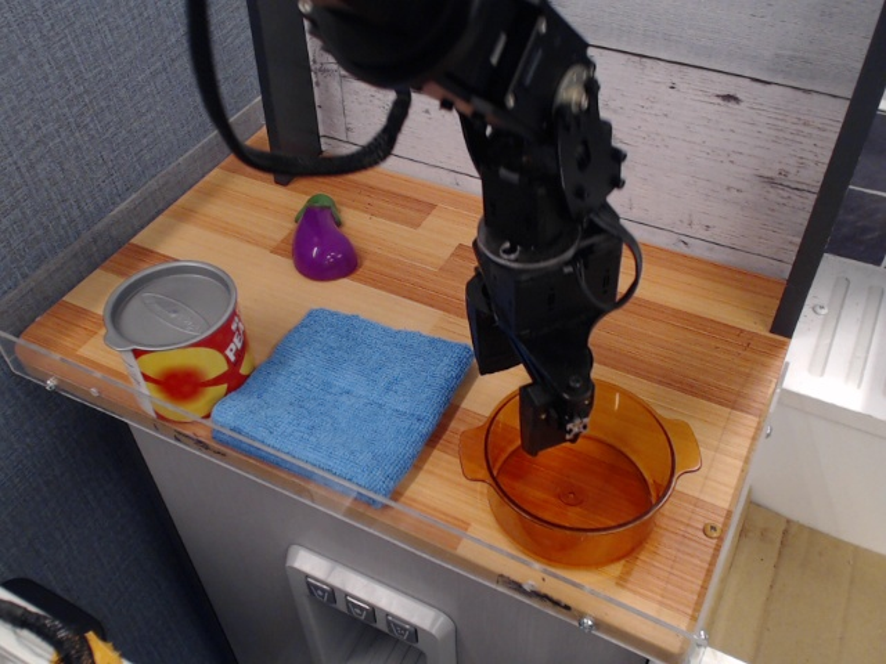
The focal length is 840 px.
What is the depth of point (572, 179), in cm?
28.6
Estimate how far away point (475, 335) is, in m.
0.408
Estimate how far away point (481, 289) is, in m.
0.388
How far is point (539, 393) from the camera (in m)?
0.345
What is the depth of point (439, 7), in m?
0.198
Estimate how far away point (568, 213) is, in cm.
30.7
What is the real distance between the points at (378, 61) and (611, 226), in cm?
14.8
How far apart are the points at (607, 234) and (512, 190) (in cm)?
4.6
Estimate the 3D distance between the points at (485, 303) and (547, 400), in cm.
6.5
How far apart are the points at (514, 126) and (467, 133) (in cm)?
5.0
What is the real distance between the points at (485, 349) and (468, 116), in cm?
14.2
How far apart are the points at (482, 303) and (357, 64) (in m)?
0.183
